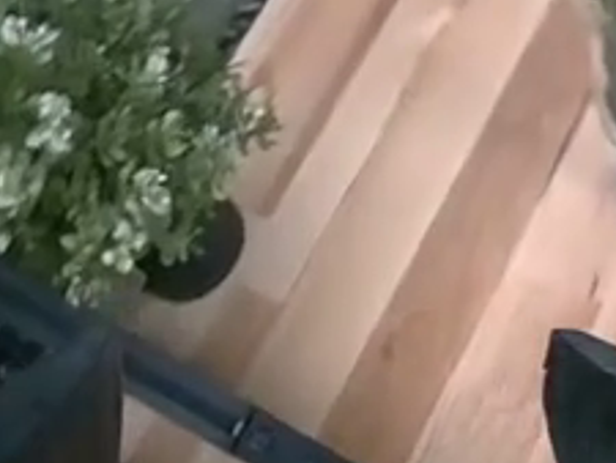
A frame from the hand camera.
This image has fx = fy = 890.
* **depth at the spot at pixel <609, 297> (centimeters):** 35.1
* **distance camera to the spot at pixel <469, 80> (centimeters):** 43.7
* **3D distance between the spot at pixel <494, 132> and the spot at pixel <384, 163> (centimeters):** 5.6
